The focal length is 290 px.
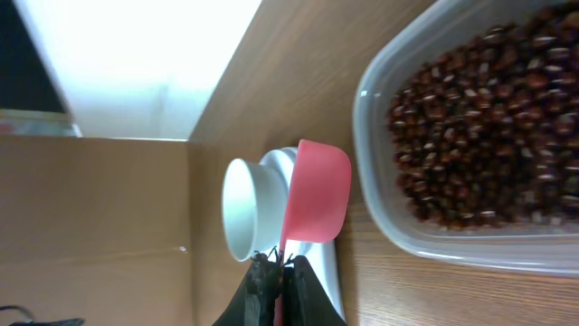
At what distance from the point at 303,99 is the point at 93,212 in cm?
92.7

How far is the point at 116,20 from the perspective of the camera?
1.763ft

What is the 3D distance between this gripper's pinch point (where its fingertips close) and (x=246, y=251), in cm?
27.4

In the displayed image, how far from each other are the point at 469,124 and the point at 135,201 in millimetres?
1101

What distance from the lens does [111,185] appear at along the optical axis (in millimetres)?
1021

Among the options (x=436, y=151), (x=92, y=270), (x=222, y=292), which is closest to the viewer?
(x=436, y=151)

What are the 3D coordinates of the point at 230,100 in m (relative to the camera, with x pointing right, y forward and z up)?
(-0.130, 0.672, 0.141)

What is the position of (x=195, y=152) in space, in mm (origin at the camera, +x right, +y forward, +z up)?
(-313, 1010, 34)

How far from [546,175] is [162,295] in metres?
1.123

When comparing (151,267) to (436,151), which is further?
(151,267)

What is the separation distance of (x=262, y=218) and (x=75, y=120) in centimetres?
89.1

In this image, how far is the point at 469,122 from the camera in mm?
149

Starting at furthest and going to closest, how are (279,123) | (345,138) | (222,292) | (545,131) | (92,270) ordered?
(92,270) > (222,292) > (279,123) > (345,138) > (545,131)

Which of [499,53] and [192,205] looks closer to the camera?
[499,53]

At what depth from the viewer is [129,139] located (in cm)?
108.4

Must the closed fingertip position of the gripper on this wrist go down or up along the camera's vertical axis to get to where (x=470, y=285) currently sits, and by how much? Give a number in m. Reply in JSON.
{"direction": "down", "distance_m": 0.047}

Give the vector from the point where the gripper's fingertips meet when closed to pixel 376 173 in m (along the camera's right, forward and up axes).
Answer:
(0.053, 0.079, 0.028)

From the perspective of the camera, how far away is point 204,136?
35.47 inches

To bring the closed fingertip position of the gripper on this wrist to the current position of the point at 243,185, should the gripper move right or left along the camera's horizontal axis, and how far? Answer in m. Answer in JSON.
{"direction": "left", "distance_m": 0.058}

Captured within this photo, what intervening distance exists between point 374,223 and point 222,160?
51.4 centimetres

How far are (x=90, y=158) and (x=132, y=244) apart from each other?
0.335 m

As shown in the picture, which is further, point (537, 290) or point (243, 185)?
point (243, 185)

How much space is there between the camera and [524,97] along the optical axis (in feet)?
0.425

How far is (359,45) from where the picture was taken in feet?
0.965

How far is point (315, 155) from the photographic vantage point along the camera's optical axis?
4.78 inches

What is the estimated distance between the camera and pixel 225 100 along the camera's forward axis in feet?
2.327

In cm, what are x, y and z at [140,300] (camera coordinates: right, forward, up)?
(-48.8, 97.1, -45.8)
